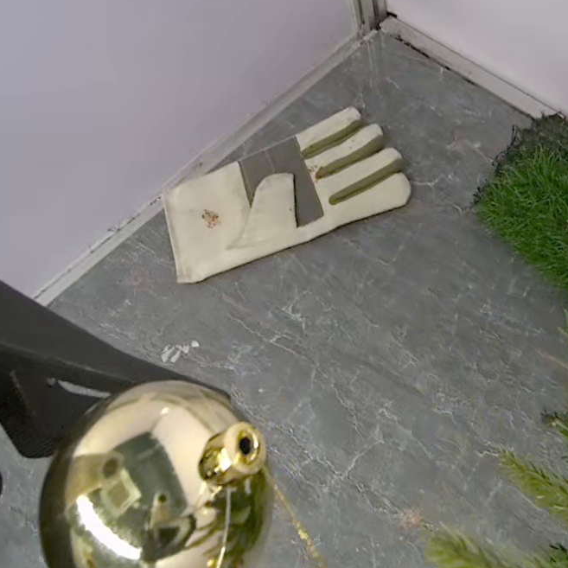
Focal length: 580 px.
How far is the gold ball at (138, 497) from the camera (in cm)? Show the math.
Real span: about 5.3 cm
Endpoints: (52, 461), (256, 546)
Span in pixels = sqrt((256 - 52)^2 + (546 - 461)^2) = 221 px
Distance = focal length * real span / span in pixels = 580 * 5.3 / 221 = 13.9 cm
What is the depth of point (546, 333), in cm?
50.0
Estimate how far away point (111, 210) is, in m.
0.65
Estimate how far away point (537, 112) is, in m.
0.61
